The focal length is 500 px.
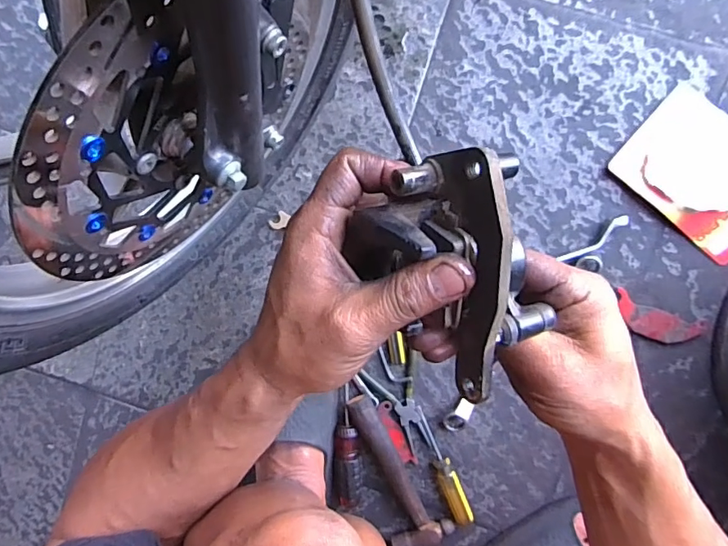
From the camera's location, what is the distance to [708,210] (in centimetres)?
57.7

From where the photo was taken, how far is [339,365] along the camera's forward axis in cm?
23.5

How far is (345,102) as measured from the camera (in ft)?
1.91

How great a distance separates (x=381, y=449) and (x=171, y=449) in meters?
0.36

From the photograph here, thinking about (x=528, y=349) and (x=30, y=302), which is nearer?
(x=528, y=349)

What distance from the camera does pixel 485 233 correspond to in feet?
0.69

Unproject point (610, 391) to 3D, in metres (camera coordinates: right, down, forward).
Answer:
(0.127, 0.062, 0.274)

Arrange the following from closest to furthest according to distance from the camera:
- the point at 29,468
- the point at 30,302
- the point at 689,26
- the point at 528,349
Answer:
1. the point at 528,349
2. the point at 30,302
3. the point at 689,26
4. the point at 29,468

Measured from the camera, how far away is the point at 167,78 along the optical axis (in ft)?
0.92

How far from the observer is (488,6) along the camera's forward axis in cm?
56.7

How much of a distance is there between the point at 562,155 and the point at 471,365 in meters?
0.42

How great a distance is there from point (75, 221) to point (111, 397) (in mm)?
414

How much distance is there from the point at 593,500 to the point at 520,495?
0.33 metres

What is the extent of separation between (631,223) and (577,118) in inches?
5.14

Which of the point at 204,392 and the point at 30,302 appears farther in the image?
the point at 30,302

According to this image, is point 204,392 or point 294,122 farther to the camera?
point 294,122

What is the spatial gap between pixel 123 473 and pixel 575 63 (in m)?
0.58

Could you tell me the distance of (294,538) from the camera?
0.775ft

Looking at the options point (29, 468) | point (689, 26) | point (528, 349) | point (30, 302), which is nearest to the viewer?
point (528, 349)

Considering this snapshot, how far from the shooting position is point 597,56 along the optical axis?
1.869 ft

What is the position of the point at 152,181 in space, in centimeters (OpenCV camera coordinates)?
(-14.8, -6.4, 33.6)

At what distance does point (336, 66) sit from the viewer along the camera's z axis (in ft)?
1.60

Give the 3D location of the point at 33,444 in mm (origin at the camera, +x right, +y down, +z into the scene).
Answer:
(-449, 233, 631)
